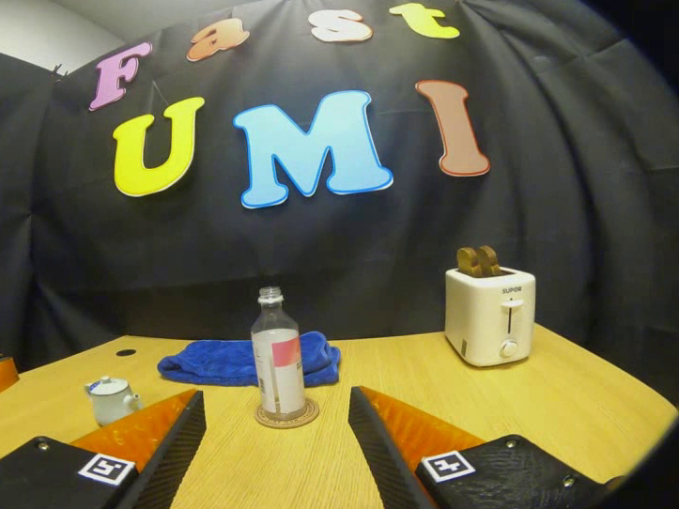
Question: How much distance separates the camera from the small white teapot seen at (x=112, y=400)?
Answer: 23.0 cm

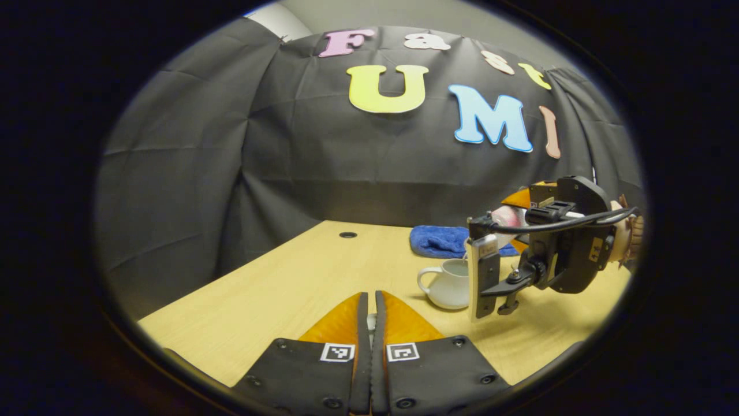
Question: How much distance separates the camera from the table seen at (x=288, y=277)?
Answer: 30.6 cm

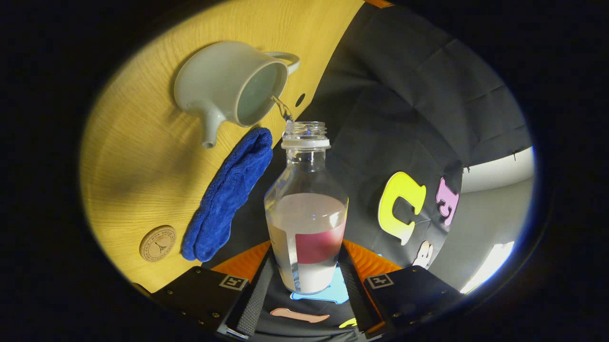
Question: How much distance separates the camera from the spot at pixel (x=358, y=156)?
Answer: 52.8 cm

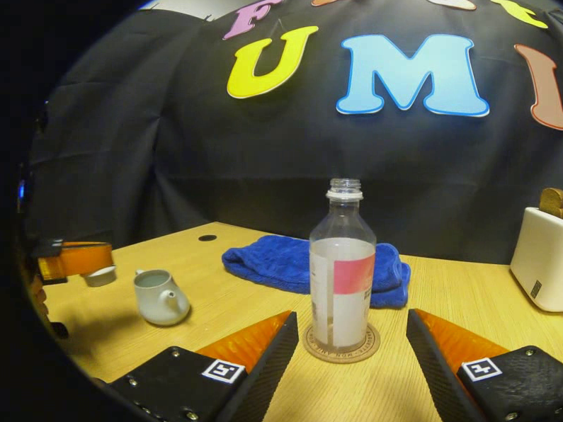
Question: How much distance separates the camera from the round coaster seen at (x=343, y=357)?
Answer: 16.7 cm

